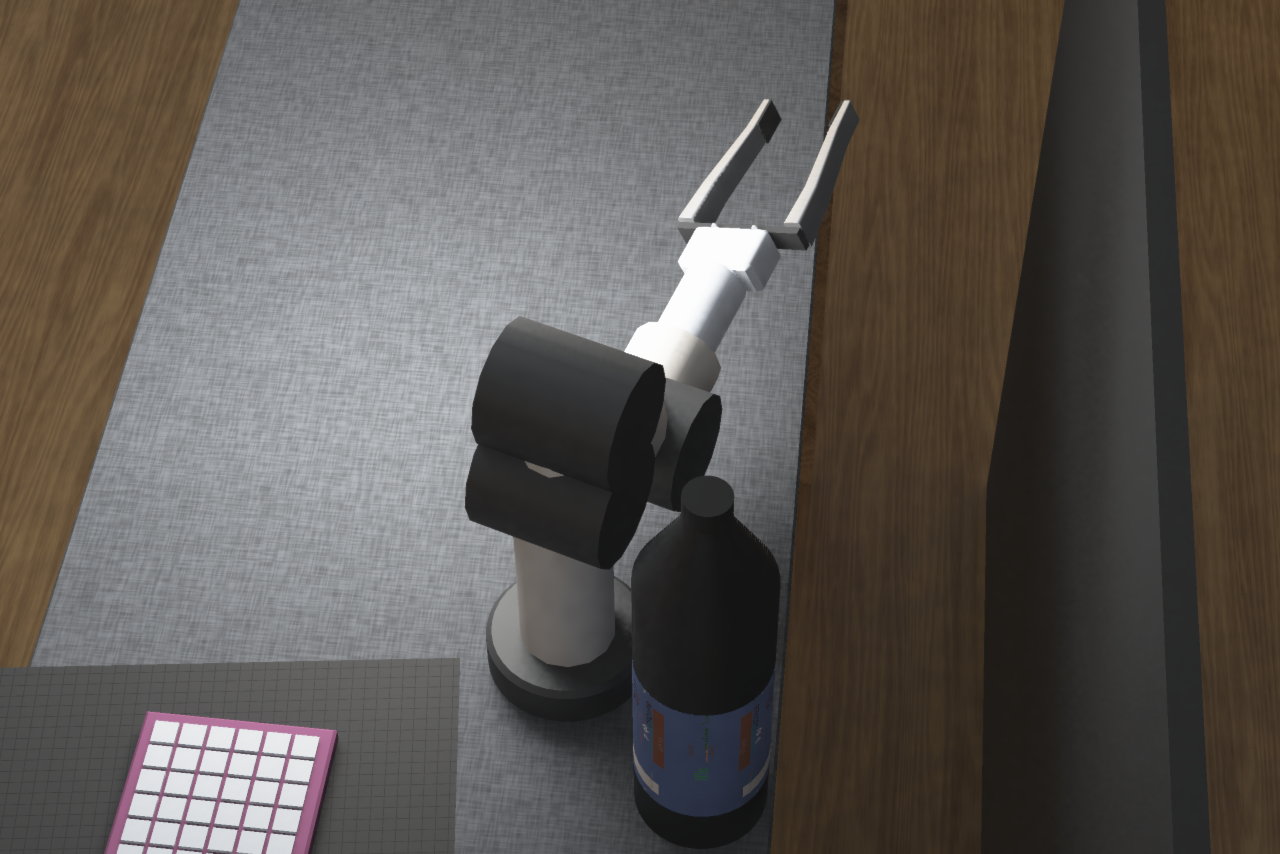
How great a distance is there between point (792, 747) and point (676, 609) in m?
1.316

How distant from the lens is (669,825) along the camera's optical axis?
62.72 inches

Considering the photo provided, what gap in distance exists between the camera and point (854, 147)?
10.902 feet

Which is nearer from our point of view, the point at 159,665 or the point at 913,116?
the point at 159,665

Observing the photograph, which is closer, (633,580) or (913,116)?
(633,580)

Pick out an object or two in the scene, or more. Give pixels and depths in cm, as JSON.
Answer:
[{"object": "bottle", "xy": [703, 671], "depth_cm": 145.2}]

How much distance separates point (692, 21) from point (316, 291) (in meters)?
0.435

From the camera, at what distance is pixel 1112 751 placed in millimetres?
1613

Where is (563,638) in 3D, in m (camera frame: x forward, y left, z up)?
(1.631, 0.050, -0.139)

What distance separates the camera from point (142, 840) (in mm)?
1592

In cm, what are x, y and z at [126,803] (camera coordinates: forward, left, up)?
(161.3, 33.4, -24.5)

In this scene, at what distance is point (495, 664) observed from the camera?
1662mm

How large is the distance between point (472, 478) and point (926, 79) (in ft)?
6.588

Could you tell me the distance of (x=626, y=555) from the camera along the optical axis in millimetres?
1760

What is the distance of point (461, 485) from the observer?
5.912ft

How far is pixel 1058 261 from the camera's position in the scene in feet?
7.353

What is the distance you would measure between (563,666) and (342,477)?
0.841ft

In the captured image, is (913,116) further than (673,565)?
Yes
